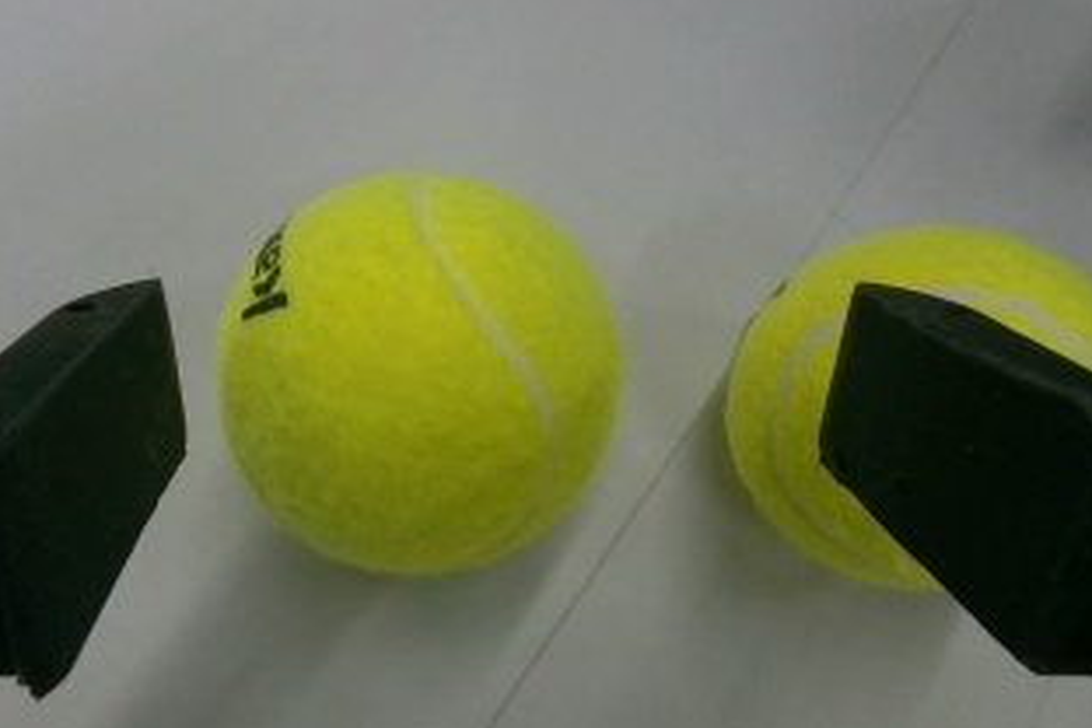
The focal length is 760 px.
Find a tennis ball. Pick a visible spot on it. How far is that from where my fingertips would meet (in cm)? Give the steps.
Where the fingertips would meet: at (488, 352), depth ~ 10.8 cm
Tennis ball: at (421, 344), depth ~ 9.8 cm
Forward = object depth - fingertip depth = 9.8 - 10.8 = -1.0 cm
Right of the fingertips ~ -0.9 cm
Down from the fingertips ~ -0.1 cm
Straight-line distance = sqrt(forward**2 + right**2 + down**2) = sqrt((-1.0)**2 + (-0.9)**2 + (-0.1)**2) = 1.3 cm
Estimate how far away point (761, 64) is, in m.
0.216
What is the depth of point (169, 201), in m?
0.170
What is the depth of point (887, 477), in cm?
8.6
